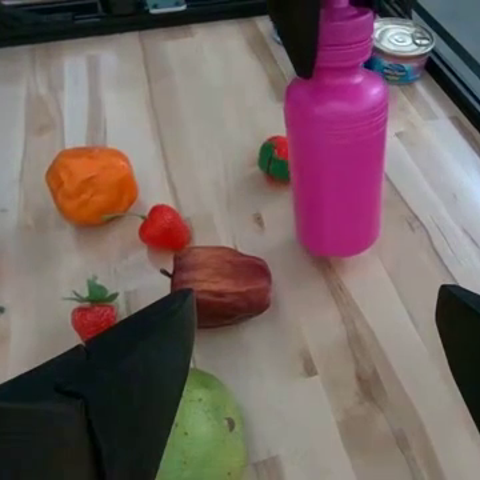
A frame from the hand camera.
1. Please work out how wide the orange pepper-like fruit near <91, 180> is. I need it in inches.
2.6 inches.
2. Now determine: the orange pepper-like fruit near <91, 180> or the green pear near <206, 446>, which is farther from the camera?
The orange pepper-like fruit.
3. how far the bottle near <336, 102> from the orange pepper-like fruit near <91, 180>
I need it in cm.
21.8 centimeters.
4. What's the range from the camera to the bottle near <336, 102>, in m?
0.258 meters.
